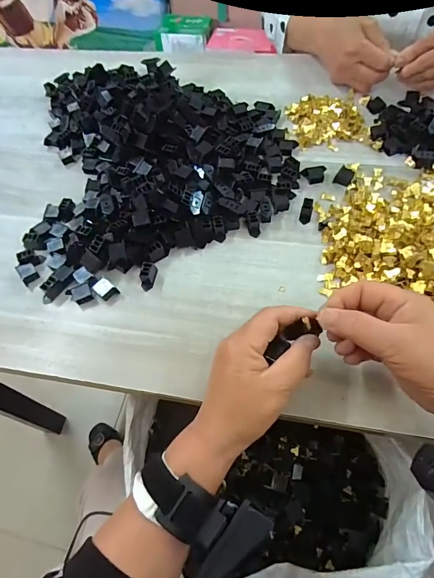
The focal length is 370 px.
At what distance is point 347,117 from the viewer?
1.672 feet

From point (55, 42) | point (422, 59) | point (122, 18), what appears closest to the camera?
point (422, 59)

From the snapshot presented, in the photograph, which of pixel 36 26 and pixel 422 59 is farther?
pixel 36 26

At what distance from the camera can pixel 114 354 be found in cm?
36.4

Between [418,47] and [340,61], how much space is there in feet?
0.318

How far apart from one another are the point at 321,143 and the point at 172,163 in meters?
0.203

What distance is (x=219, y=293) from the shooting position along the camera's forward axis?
39.1cm

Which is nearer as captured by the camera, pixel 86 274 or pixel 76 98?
pixel 86 274

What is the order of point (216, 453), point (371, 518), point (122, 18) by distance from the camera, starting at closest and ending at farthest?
point (216, 453) → point (371, 518) → point (122, 18)

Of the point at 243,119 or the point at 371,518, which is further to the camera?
the point at 243,119

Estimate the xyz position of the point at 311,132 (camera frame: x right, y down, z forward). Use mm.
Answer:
(129, -214, 505)

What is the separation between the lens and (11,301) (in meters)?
0.399

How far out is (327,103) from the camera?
20.72 inches

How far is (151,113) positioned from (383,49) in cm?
32.6

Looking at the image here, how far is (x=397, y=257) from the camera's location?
0.369m

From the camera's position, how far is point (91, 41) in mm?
1656

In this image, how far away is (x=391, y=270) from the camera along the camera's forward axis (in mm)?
365

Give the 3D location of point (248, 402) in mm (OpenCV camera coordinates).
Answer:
(23, 83, 269)

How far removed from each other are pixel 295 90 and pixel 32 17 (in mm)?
1593

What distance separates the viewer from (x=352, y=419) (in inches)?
12.32

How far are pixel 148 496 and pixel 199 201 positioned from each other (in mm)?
298

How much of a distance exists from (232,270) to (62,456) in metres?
0.936

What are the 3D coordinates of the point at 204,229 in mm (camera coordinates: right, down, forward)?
(-14, -68, 421)
